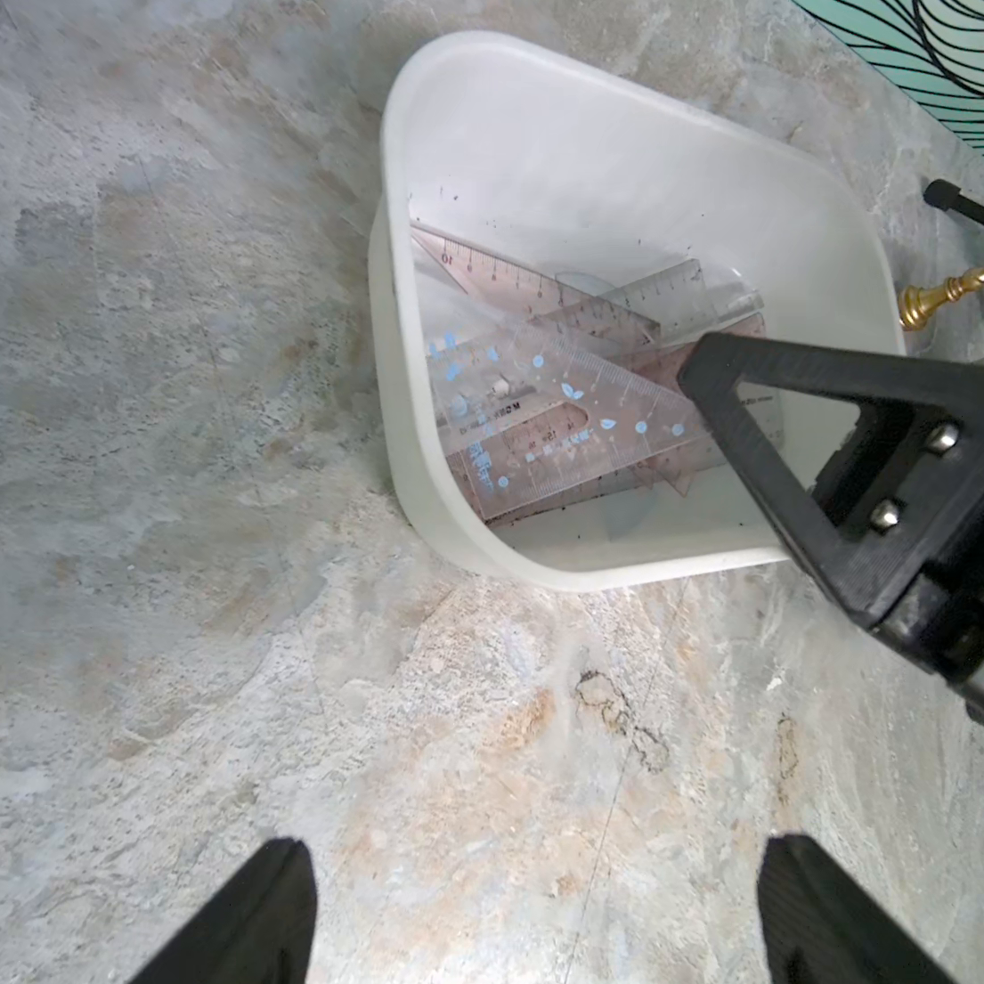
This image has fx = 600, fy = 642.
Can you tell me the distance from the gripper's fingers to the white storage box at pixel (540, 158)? ~22.1 centimetres.
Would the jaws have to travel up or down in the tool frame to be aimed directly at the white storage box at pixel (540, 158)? Up.
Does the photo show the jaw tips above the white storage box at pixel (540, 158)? No.
